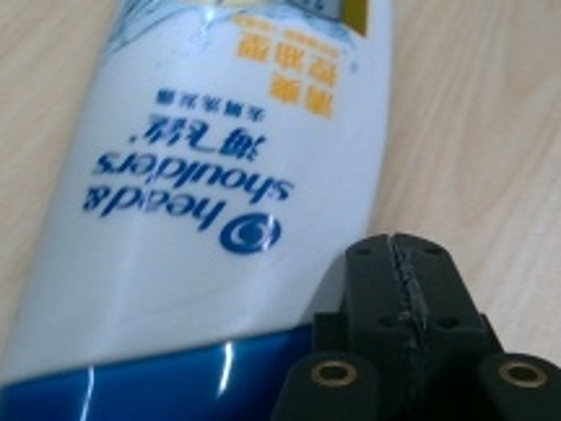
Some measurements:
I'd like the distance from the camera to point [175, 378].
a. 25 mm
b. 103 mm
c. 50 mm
b.
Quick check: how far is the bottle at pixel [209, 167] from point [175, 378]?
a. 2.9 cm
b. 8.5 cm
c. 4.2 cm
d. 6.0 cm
c.
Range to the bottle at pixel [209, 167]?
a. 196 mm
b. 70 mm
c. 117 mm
c.
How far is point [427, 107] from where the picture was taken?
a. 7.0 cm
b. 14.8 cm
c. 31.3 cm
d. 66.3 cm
b.
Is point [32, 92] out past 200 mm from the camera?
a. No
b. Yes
a.
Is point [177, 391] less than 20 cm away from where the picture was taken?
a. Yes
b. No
a.
